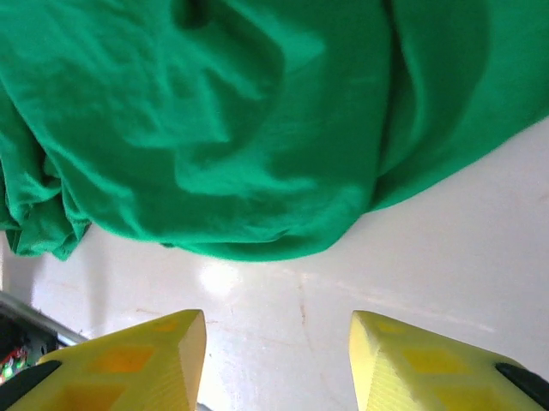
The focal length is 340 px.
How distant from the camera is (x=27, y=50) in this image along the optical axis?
0.241 m

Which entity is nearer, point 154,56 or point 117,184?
point 154,56

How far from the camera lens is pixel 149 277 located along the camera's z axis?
29.5 centimetres

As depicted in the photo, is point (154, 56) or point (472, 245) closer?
point (472, 245)

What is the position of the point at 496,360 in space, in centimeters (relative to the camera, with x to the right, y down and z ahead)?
(4.4, 3.0, 6.5)

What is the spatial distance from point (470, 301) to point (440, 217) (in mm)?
46

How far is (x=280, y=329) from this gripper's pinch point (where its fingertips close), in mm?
149

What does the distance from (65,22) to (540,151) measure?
11.29 inches

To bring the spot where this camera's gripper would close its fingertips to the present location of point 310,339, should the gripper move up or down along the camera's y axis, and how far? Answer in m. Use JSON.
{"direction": "down", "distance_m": 0.056}

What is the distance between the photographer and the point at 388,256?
7.42 inches

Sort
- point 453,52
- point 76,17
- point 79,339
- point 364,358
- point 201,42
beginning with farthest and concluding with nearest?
point 79,339 > point 76,17 > point 201,42 > point 453,52 > point 364,358

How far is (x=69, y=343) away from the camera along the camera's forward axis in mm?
384

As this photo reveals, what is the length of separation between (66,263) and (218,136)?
26.8cm

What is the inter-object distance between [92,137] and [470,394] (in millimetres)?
270

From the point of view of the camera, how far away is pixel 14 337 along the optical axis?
423 millimetres

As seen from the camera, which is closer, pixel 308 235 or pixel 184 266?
pixel 308 235

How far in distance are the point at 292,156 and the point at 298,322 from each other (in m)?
0.116

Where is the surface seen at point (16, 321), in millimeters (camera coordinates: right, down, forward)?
(-330, 150, 430)

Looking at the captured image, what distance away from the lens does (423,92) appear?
0.157m

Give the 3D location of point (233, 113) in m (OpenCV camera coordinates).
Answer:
(-0.023, -0.053, 0.195)

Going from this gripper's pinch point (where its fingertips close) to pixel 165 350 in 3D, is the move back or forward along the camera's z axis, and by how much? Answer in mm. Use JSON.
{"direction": "back", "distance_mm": 26}

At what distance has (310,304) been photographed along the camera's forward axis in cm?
21.9

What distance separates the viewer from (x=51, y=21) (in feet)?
0.744

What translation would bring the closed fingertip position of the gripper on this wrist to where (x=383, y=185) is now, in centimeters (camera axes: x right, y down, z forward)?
(5.6, -4.4, 8.1)

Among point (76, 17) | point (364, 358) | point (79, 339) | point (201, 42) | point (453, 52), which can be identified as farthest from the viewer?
point (79, 339)

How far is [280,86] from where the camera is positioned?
179mm

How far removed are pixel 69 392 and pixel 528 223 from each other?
0.183 meters
